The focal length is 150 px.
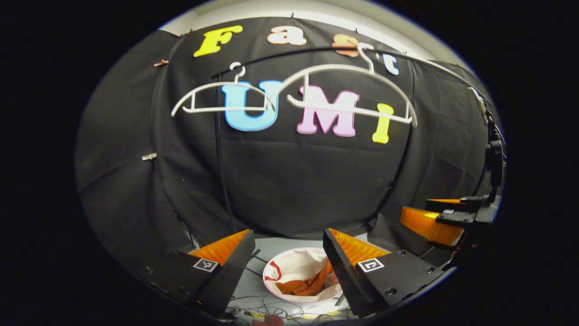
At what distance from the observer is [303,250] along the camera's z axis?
0.378 metres

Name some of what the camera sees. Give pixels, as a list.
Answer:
- round white fabric laundry hamper (290, 271)
- rumpled rust-orange cloth garment (308, 286)

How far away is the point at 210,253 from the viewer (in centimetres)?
8.2
